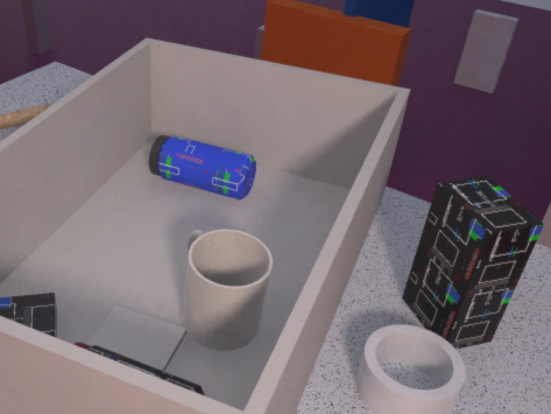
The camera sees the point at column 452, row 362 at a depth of 0.677m.
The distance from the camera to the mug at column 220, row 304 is 0.656m.
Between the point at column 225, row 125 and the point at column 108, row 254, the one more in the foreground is the point at column 108, row 254.
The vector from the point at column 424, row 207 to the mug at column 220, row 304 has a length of 0.442m.
